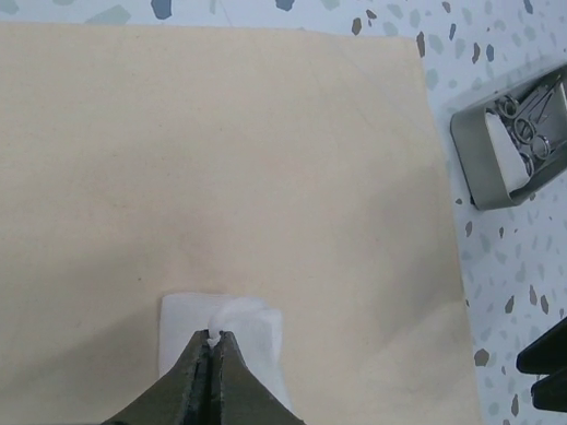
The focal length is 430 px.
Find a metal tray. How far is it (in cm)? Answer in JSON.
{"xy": [469, 131], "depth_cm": 34.0}
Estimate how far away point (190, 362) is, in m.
0.110
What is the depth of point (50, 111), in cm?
19.9
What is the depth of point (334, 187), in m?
0.281
